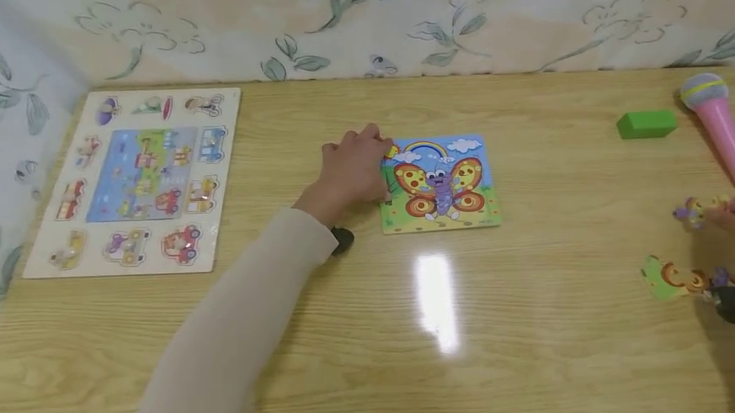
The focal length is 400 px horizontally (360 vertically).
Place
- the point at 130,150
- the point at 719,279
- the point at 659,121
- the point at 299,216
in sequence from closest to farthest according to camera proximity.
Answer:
1. the point at 299,216
2. the point at 719,279
3. the point at 659,121
4. the point at 130,150

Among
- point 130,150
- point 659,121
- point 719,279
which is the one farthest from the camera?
point 130,150

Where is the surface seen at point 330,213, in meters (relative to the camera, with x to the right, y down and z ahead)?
(-0.036, 0.008, 0.405)

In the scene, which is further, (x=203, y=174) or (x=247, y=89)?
(x=247, y=89)

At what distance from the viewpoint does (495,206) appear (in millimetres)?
494

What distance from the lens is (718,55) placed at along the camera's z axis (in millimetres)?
542

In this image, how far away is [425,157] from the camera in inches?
20.74

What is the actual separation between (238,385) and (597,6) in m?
0.576

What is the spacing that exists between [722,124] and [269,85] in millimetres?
637

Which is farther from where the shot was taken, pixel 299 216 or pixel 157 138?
pixel 157 138

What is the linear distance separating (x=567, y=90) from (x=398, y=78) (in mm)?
257

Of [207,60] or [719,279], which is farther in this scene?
[207,60]

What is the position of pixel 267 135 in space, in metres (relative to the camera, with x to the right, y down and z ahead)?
(-0.138, -0.110, 0.555)

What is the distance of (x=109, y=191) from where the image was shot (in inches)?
21.27

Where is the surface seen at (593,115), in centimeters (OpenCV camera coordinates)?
(32.8, -14.6, 54.3)

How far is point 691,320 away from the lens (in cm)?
43.3

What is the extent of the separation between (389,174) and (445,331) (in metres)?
0.224

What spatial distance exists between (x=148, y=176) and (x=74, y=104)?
201mm

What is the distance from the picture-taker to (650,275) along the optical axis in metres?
0.449

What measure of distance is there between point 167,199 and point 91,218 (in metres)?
0.093

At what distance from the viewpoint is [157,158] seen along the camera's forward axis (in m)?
0.556

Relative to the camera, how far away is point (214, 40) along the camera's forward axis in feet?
1.687

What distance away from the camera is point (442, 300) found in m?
0.457
